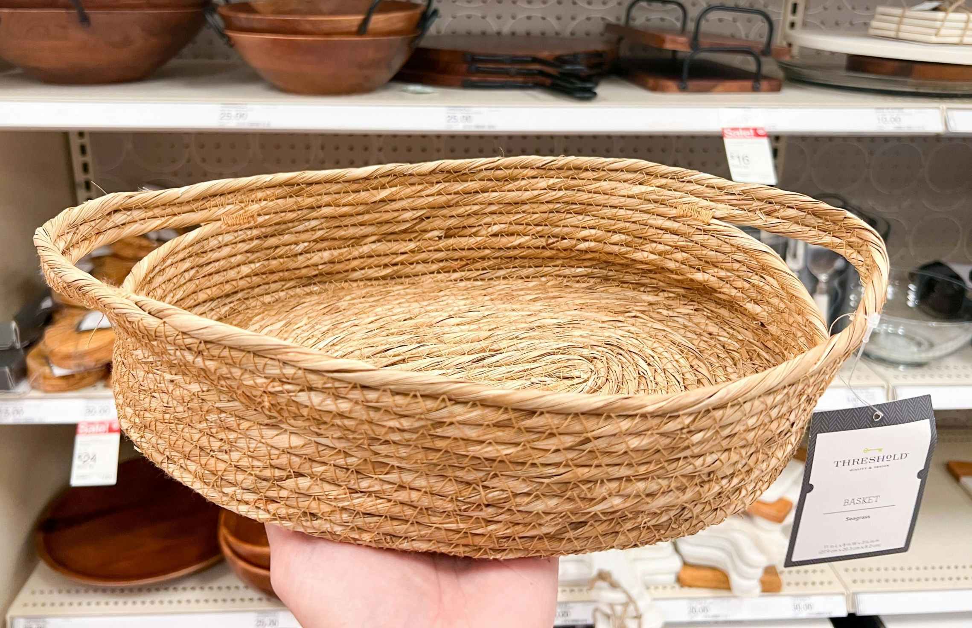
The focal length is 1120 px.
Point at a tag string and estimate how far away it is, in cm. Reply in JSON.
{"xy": [857, 359], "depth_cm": 45.6}
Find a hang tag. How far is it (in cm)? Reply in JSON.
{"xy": [862, 482], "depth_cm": 52.0}
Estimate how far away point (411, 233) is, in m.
0.633
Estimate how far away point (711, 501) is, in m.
0.449
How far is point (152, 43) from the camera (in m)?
0.648
